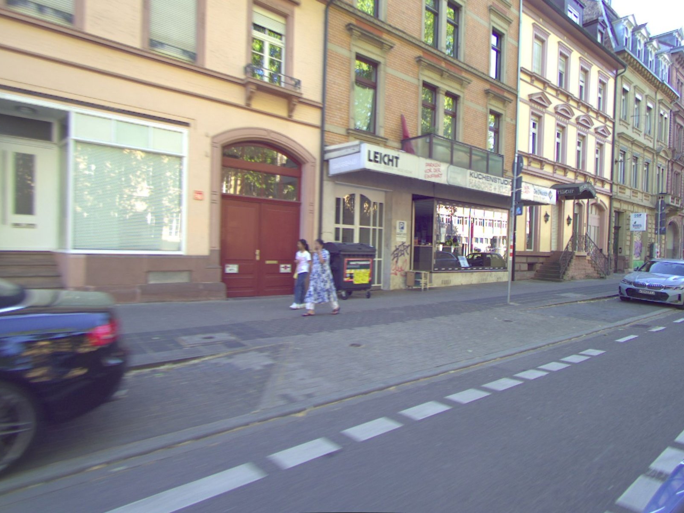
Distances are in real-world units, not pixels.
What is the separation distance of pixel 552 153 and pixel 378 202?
11.5 metres

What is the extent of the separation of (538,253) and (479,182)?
25.2 feet

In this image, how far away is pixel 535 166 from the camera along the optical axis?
62.8 feet

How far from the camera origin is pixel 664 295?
12.7 metres

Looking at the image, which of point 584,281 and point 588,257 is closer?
point 584,281

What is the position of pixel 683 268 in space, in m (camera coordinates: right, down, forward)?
(11.37, 0.39, 13.84)

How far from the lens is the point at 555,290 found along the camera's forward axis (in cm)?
1446

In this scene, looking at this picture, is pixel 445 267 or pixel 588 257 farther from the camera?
pixel 588 257

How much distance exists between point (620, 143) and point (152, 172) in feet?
87.9

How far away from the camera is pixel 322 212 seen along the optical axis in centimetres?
1180

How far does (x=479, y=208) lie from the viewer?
60.1 feet

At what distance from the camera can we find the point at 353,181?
1259 cm

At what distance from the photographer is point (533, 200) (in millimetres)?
17595

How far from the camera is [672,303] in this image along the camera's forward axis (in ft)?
42.8

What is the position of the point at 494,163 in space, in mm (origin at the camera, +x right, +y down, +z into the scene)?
(5496, -3202, 15110)

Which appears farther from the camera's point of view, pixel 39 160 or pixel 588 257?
pixel 588 257

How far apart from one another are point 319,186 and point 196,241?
374 cm

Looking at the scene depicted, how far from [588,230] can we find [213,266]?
21.1m

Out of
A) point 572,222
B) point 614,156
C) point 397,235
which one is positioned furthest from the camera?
point 614,156

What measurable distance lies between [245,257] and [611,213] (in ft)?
76.8

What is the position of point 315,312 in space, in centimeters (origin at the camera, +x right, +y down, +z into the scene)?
(-54, 110, 872)

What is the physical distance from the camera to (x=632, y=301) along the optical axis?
518 inches

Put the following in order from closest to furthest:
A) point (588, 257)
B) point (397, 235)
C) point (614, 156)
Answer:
point (397, 235), point (588, 257), point (614, 156)
